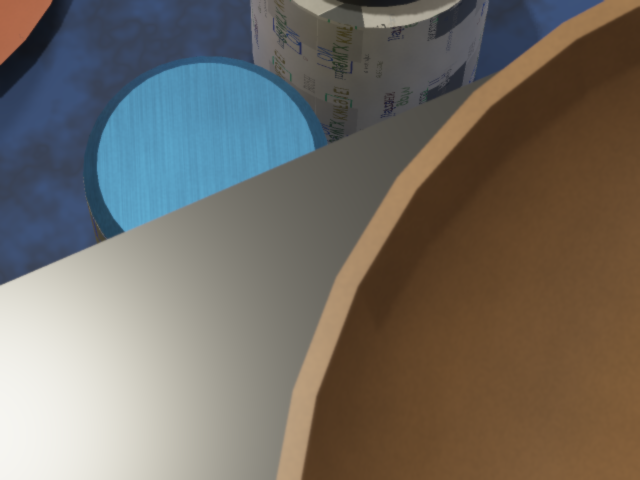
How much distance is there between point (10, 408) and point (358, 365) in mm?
65

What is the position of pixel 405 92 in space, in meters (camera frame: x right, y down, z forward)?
(0.026, -0.045, 0.646)

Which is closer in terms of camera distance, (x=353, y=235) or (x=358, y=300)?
(x=358, y=300)

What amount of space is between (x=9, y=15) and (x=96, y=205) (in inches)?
6.19

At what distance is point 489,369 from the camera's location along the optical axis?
0.295 metres

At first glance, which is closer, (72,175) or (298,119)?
(298,119)

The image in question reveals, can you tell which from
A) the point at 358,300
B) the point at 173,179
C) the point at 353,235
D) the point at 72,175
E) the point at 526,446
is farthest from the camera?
the point at 72,175

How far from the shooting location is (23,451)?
310 millimetres

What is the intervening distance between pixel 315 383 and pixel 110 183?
0.296 metres

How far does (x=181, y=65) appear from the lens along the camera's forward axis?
0.566m

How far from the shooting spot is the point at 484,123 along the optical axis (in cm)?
27.9

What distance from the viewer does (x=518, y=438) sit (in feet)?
0.978

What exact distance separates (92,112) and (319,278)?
38.4 centimetres

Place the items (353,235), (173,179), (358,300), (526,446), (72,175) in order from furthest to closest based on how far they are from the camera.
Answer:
(72,175), (173,179), (353,235), (526,446), (358,300)

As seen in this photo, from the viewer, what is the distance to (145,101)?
562 mm

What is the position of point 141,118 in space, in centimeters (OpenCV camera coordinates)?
(-4.8, -3.2, 56.0)

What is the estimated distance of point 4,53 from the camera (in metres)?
0.682

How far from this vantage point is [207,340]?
1.039 feet

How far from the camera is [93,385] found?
1.030 ft

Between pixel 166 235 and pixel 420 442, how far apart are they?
59mm

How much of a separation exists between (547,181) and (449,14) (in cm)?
32.0

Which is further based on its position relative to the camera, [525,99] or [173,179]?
[173,179]

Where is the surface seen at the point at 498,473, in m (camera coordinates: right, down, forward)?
(0.025, 0.033, 0.296)
